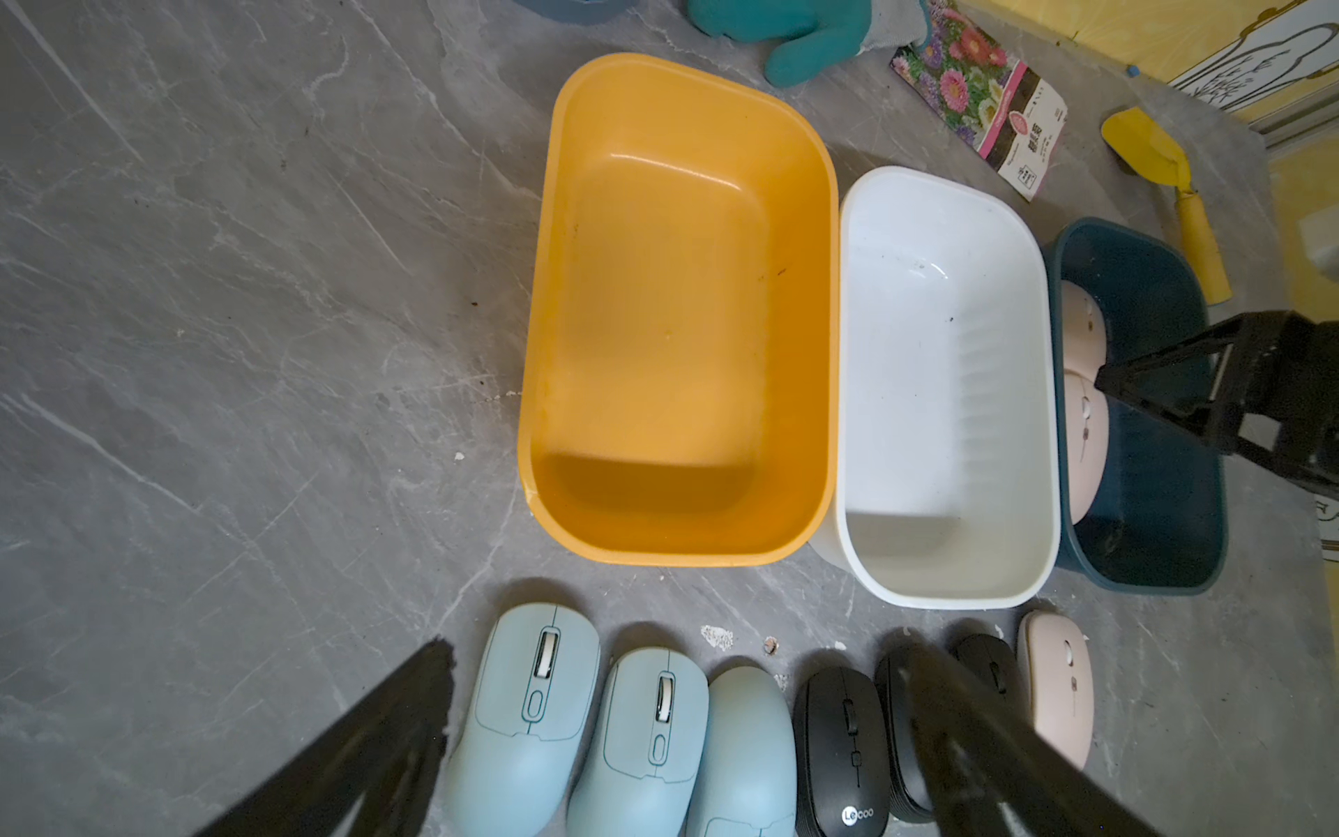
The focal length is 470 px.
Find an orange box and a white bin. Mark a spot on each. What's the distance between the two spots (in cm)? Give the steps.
Orange box: pixel (676, 446), depth ≈ 29.0 cm
White bin: pixel (941, 524), depth ≈ 34.0 cm
Difference in the image plane ≈ 20.1 cm
Depth difference = 34.0 - 29.0 = 5.0 cm
Distance = √(difference in the image plane² + depth difference²) = √(20.1² + 5.0²) = 20.7 cm
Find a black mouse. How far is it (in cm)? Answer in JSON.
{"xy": [839, 719], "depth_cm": 27.5}
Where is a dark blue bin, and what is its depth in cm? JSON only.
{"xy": [1151, 536], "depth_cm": 35.7}
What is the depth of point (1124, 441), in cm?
37.7
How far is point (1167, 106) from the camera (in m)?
0.504
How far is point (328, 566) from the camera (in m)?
0.233
